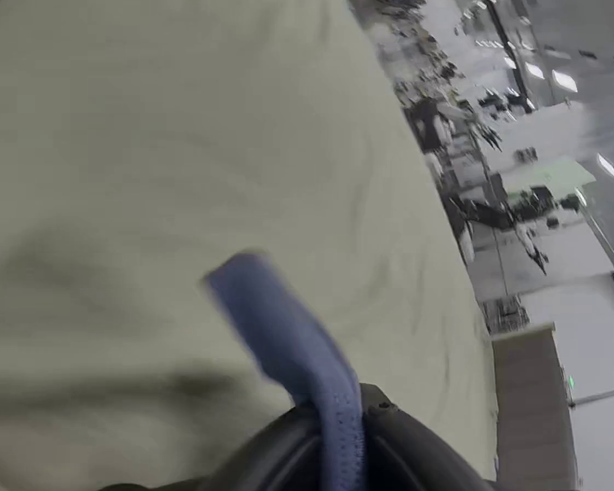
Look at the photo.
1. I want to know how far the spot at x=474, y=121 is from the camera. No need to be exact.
around 3.49 m
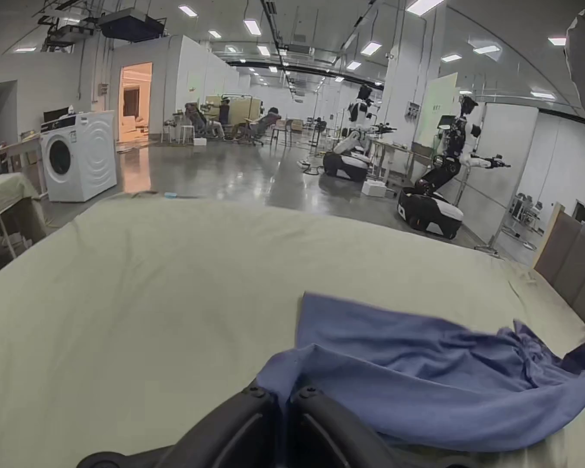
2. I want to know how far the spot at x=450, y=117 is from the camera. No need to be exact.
around 2.04 m
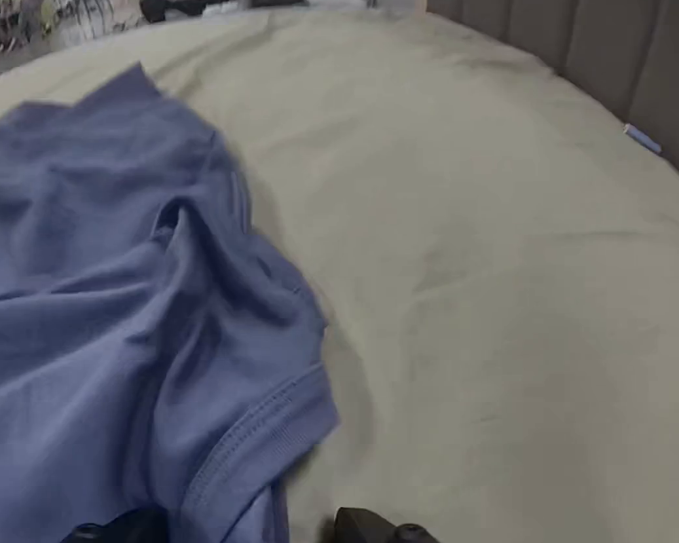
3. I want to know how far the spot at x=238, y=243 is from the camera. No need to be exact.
around 0.22 m
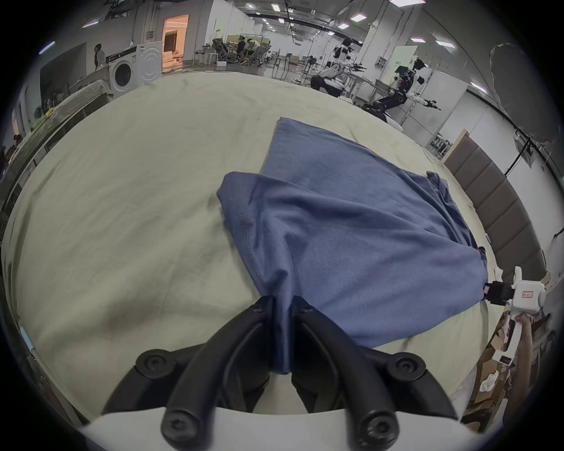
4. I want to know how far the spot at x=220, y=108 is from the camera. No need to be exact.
around 0.26 m
